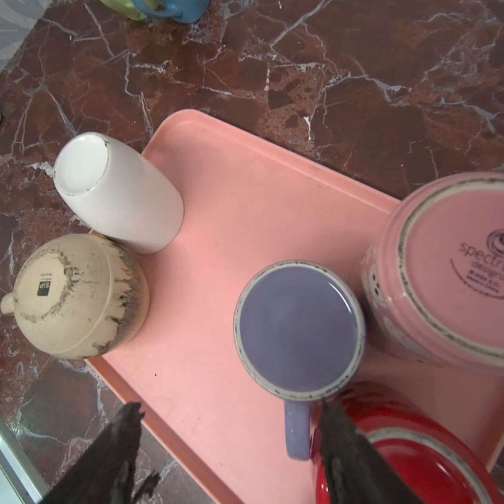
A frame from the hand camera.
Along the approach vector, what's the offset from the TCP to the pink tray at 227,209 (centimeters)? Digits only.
21.7

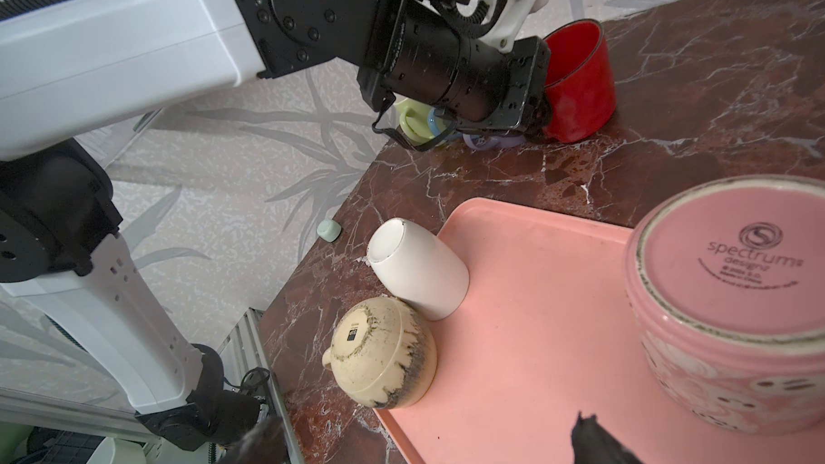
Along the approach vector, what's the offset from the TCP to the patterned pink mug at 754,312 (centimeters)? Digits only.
3.3

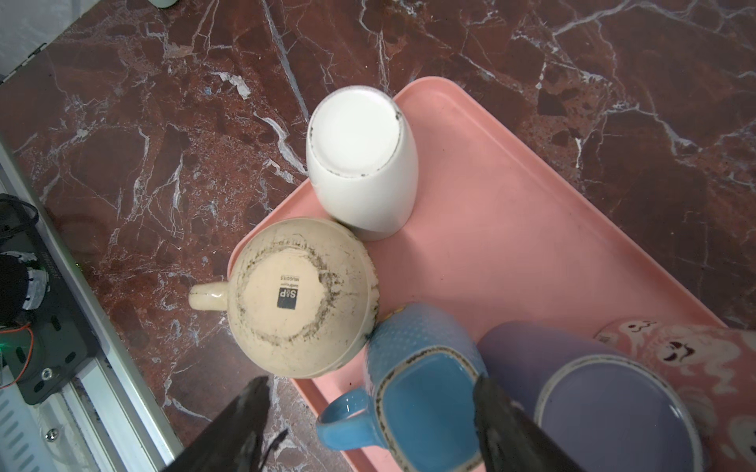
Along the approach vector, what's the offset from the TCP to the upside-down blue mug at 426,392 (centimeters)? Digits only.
1.6

